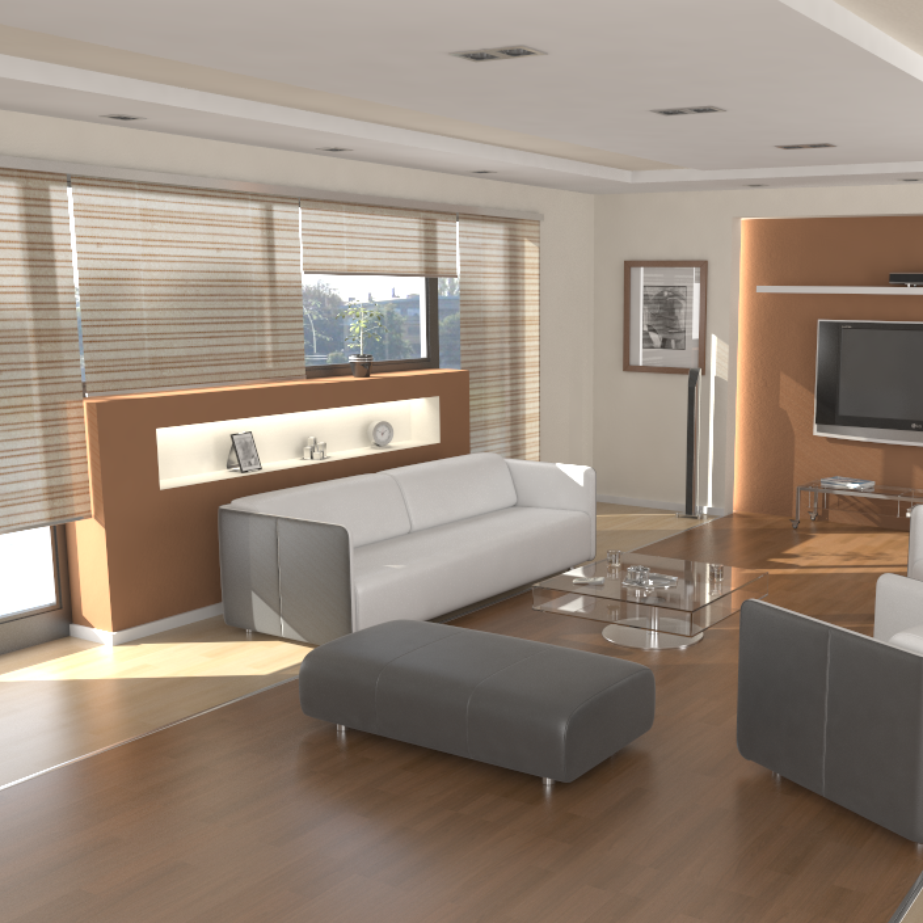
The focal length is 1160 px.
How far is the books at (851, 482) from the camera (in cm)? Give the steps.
Edge pixels: (820, 480), (874, 486)
Real span ≈ 40.4 cm
Span in pixels = √((874 − 820)² + (486 − 480)²) = 54 px
Distance from the camera = focal length × real span / span in pixels = 1160 × 40.4 / 54 = 867.9 cm
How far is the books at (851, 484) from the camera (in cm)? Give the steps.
Edge pixels: (821, 483), (875, 486)
Real span ≈ 40.2 cm
Span in pixels = √((875 − 821)² + (486 − 483)²) = 54 px
Distance from the camera = focal length × real span / span in pixels = 1160 × 40.2 / 54 = 863.6 cm
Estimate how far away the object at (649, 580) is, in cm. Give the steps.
Edge pixels: (624, 579), (677, 585)
Real span ≈ 27.1 cm
Span in pixels = √((677 − 624)² + (585 − 579)²) = 53 px
Distance from the camera = focal length × real span / span in pixels = 1160 × 27.1 / 53 = 593.1 cm
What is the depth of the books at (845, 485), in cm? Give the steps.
Edge pixels: (821, 485), (874, 486)
Real span ≈ 39.7 cm
Span in pixels = √((874 − 821)² + (486 − 485)²) = 53 px
Distance from the camera = focal length × real span / span in pixels = 1160 × 39.7 / 53 = 868.9 cm
